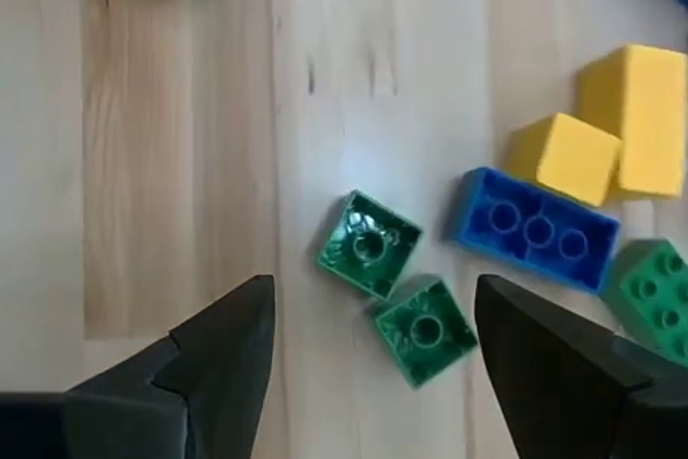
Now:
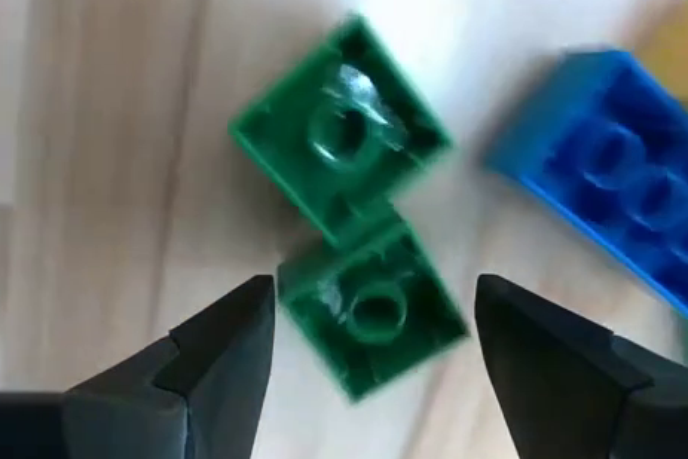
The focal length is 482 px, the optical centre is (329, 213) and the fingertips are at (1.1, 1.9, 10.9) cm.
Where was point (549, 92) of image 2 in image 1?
[461, 194]
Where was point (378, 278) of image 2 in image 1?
[420, 313]
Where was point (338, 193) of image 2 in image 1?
[378, 278]
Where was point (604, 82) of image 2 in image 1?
[482, 183]
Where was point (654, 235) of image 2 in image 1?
[551, 251]
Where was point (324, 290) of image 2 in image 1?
[384, 331]
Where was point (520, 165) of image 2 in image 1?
[461, 234]
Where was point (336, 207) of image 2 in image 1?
[381, 283]
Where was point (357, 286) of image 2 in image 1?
[411, 319]
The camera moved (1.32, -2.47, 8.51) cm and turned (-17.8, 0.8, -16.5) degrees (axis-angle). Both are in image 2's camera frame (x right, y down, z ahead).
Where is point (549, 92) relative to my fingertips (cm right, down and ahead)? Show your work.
Same point in image 1: (461, 194)
Lens distortion: small
Corrected for the turn = (461, 194) rotated by (17.8, -0.8, 16.5) degrees = (482, 80)
Disparity in x = 482 − 549 = -67 px
Pixels from centre = 482 − 329 = 153 px
Depth = (focal length × move right − pixels from centre × move ahead) / disparity = (482 × 1.32 − 153 × 8.51) / (-67) = (636.24 − 1302.03) / (-67) = -665.79 / (-67) = 9.9 cm
Right of the camera = (x − centre x) × depth / focal length = (549 − 329) × 9.9 / 482 = 4.5 cm
Down from the camera = (y − centre y) × depth / focal length = (92 − 213) × 9.9 / 482 = -2.5 cm
From the fingertips = (right, down, depth) − fingertips = (4.5, -2.5, 9.9) − (1.1, 1.9, 10.9) = (3.4, -4.4, -1.0) cm
Between the fingers? no
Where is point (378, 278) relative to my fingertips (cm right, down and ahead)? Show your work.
Same point in image 1: (420, 313)
Lens distortion: small
Corrected for the turn = (420, 313) rotated by (17.8, -0.8, 16.5) degrees = (401, 184)
Disparity in y = 184 − 278 = -94 px
Pixels from centre = 184 − 213 = -29 px
Depth = (focal length × move down − pixels from centre × move ahead) / disparity = (482 × (-2.47) − (-29) × 8.51) / (-94) = (-1190.54 − (-246.79)) / (-94) = -943.75 / (-94) = 10.0 cm
Right of the camera = (x − centre x) × depth / focal length = (378 − 329) × 10.0 / 482 = 1.0 cm
Down from the camera = (y − centre y) × depth / focal length = (278 − 213) × 10.0 / 482 = 1.3 cm
From the fingertips = (right, down, depth) − fingertips = (1.0, 1.3, 10.0) − (1.1, 1.9, 10.9) = (-0.1, -0.6, -0.9) cm
Between the fingers? yes
